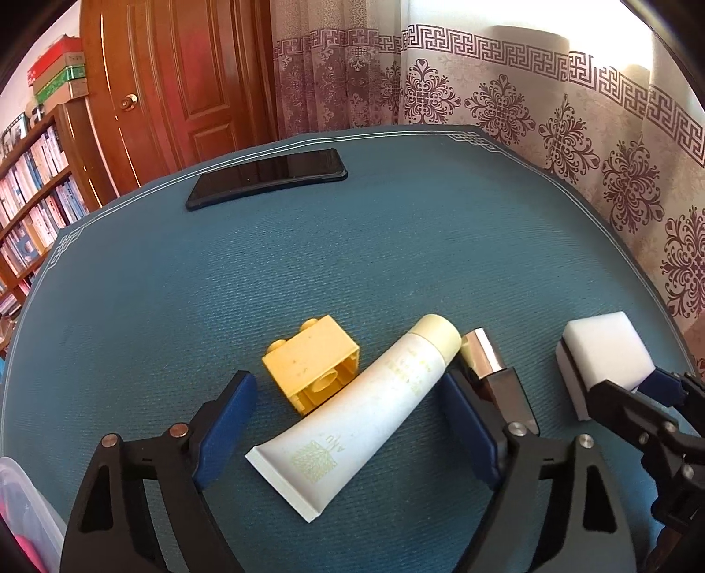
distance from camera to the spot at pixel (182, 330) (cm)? 14.0 cm
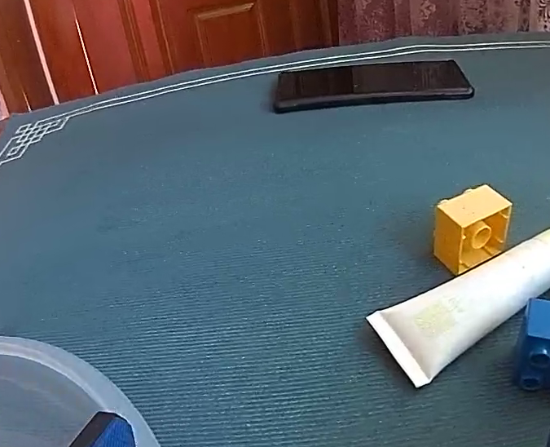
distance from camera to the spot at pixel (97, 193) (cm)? 35.3 cm
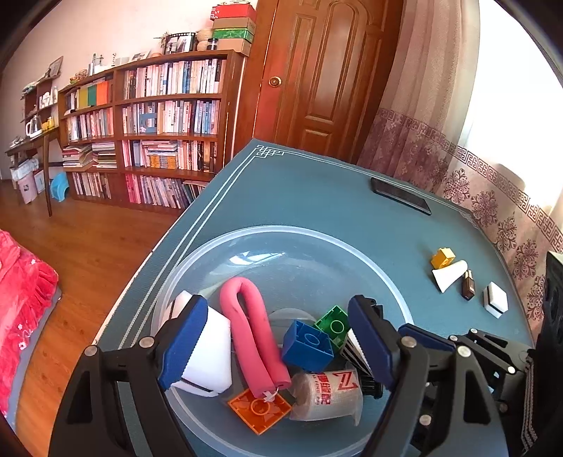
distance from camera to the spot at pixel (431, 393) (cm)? 7.4 cm
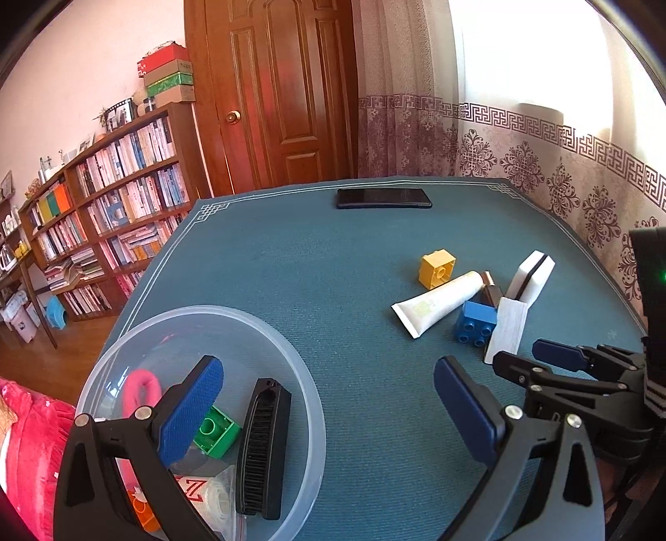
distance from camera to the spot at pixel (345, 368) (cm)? 19.6 cm
